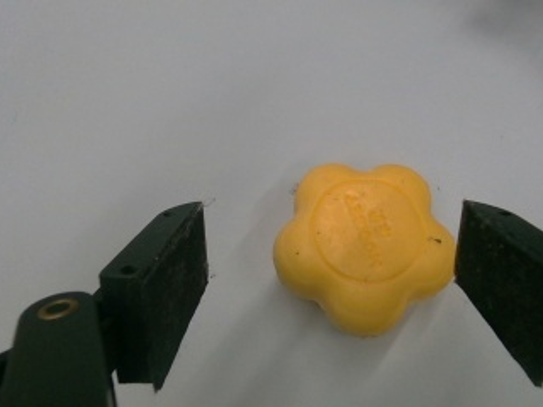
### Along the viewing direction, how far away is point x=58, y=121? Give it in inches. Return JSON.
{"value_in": 8.0}

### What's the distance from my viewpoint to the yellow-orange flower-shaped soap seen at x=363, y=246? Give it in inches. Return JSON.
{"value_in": 4.8}

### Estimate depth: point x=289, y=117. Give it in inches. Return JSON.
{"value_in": 7.5}

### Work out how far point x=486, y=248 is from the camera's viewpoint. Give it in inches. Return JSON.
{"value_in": 3.3}

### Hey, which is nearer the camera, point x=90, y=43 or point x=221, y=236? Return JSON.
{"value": "point x=221, y=236"}

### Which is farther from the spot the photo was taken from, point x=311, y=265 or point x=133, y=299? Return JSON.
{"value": "point x=311, y=265"}

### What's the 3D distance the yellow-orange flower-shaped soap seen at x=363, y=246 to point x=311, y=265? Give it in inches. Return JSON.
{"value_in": 0.7}

